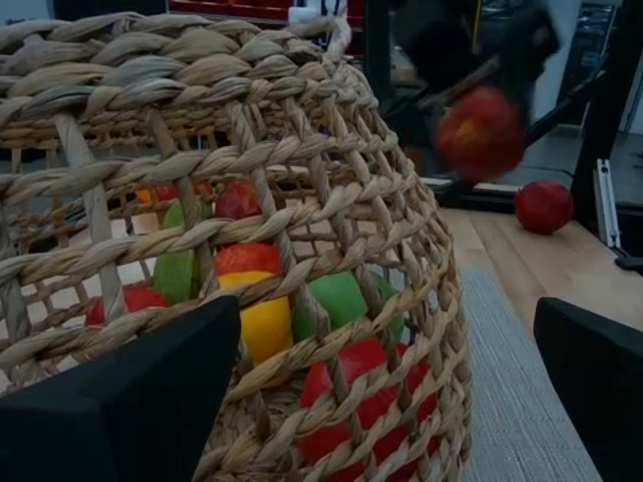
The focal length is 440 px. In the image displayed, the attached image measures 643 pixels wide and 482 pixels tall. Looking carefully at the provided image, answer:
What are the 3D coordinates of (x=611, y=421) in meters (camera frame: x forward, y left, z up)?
(0.077, -0.055, -0.034)

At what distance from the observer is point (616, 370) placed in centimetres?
7.5

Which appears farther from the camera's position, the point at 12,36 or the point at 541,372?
the point at 541,372

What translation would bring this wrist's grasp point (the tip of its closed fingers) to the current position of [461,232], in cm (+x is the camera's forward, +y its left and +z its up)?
(52.1, -18.9, 3.3)

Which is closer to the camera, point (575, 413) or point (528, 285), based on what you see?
point (575, 413)

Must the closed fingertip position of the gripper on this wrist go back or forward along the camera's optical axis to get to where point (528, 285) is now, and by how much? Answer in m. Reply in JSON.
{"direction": "forward", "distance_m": 0.378}

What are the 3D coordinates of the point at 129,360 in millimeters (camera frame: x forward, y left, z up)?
(72, 31, -19)

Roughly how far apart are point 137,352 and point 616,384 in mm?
86

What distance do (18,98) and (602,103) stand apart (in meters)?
0.72

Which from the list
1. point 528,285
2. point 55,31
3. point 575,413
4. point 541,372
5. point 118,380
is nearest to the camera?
point 118,380

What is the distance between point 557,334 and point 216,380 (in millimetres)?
76

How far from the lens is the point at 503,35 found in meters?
0.36

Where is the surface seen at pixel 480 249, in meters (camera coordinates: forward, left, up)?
(0.575, -0.217, -0.012)

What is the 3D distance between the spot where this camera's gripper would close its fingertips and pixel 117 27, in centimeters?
12.3

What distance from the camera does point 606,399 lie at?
78 millimetres

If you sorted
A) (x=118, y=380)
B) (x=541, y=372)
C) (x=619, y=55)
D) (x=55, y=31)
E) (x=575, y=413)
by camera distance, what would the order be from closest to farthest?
(x=118, y=380) < (x=575, y=413) < (x=55, y=31) < (x=541, y=372) < (x=619, y=55)

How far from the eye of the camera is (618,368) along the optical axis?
0.07 metres

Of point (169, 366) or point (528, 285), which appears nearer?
point (169, 366)

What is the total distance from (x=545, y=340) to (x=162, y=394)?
8.4cm

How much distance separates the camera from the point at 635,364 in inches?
2.78

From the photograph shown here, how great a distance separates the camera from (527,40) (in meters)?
0.36

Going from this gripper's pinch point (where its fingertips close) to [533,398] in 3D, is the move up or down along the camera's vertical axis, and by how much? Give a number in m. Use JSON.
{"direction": "down", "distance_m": 0.102}

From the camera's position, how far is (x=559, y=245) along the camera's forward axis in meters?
0.61

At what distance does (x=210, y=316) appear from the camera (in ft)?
0.30

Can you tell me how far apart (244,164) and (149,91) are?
0.102 ft

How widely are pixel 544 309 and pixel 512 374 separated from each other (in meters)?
0.28

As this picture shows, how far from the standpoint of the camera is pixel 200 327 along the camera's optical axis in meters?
0.09
